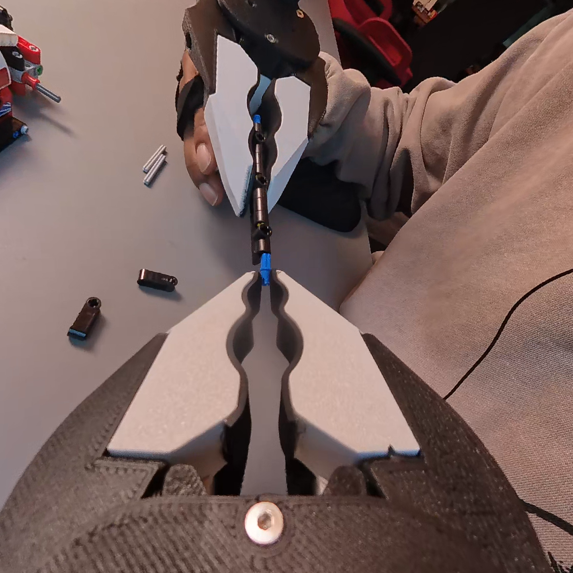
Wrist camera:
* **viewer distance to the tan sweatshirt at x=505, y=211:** 238 mm.
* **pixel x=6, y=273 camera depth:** 153 mm.
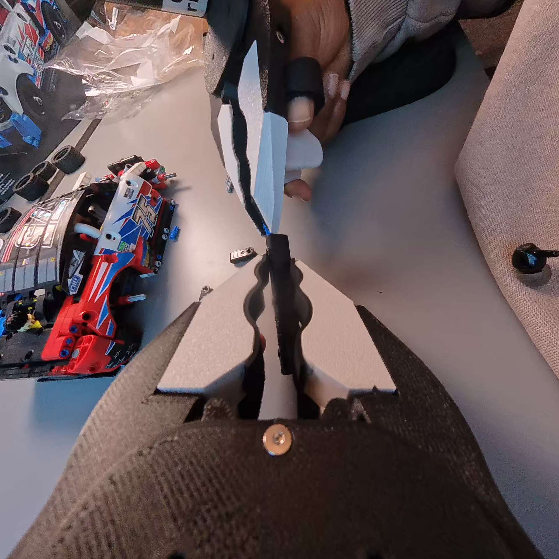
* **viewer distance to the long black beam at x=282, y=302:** 145 mm.
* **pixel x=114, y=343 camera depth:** 173 mm.
